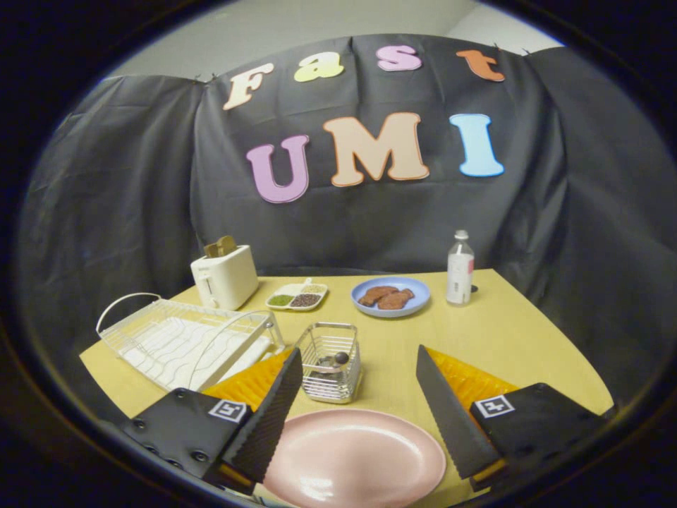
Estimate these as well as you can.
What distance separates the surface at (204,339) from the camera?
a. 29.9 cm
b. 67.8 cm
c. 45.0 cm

c. 45.0 cm

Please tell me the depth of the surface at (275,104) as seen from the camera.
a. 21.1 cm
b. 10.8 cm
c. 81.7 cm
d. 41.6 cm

c. 81.7 cm

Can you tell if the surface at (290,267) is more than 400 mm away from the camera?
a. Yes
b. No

a. Yes

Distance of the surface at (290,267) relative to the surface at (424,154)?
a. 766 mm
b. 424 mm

a. 766 mm

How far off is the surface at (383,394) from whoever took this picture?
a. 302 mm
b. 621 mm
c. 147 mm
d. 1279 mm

a. 302 mm

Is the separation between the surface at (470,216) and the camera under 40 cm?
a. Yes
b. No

b. No

